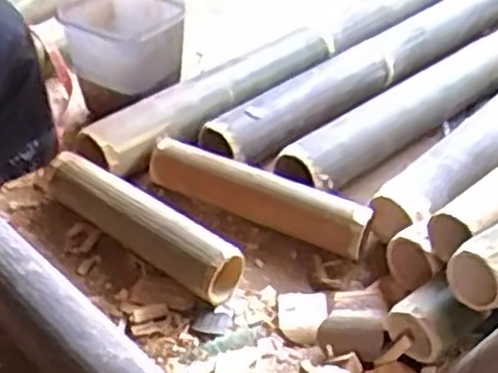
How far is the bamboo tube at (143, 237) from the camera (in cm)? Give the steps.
Edge pixels: (46, 169), (237, 286)
True size ≈ 21.4 cm
Apparent size = sqrt((237 - 46)^2 + (286 - 169)^2) = 224 px
Focal length ≈ 750 px
Depth = focal length * true size / apparent size = 750 * 21.4 / 224 = 71.7 cm
